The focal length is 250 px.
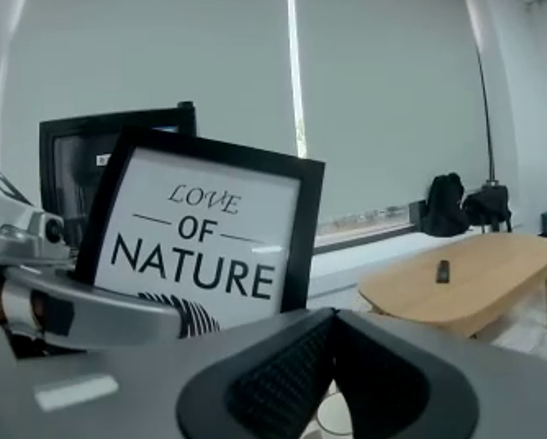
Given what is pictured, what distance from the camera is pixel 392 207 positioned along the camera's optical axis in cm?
142.0

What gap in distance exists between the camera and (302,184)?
6.58 inches

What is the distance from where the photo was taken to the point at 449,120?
1.409 m

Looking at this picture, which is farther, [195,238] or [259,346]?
[195,238]

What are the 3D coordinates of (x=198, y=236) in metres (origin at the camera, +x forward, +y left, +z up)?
(0.161, 0.047, -0.011)

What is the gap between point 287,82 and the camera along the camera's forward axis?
4.035 feet

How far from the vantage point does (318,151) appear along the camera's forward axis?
4.269 ft

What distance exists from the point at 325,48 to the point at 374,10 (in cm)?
53.0

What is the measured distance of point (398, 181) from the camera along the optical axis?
55.25 inches

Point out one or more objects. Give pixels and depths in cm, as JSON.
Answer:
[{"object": "low wooden table", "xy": [464, 266], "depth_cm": 77.9}]

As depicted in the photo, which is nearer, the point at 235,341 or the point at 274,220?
the point at 235,341

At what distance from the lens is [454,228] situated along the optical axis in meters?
1.281

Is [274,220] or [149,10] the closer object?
[274,220]

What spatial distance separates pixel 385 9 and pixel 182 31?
1.333m

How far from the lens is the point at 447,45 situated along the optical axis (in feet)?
4.336

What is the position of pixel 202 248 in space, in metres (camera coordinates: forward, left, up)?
(0.159, 0.045, -0.018)

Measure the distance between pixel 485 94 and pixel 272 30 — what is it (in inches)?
72.09

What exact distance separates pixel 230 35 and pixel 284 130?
613 mm
